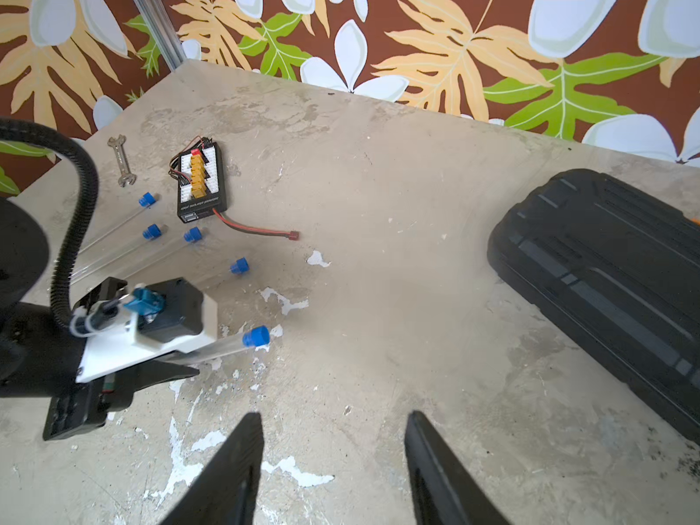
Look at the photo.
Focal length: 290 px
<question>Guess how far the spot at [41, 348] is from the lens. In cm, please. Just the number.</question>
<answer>17.3</answer>
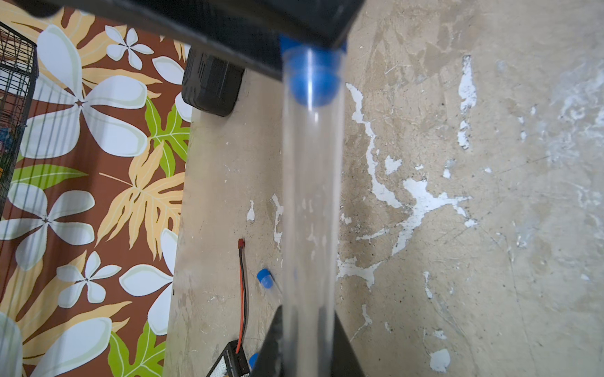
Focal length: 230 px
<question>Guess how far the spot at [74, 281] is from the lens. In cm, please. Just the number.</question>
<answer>46.0</answer>
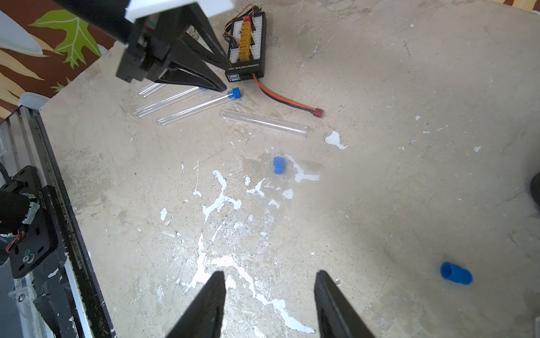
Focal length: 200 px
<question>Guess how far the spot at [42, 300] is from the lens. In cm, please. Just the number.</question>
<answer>28.4</answer>
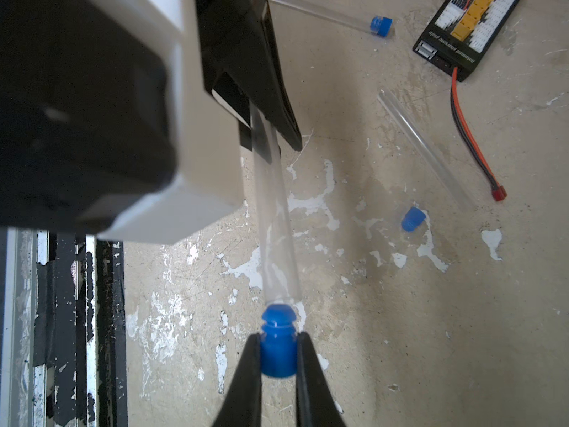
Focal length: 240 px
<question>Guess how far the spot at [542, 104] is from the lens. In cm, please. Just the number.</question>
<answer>27.9</answer>
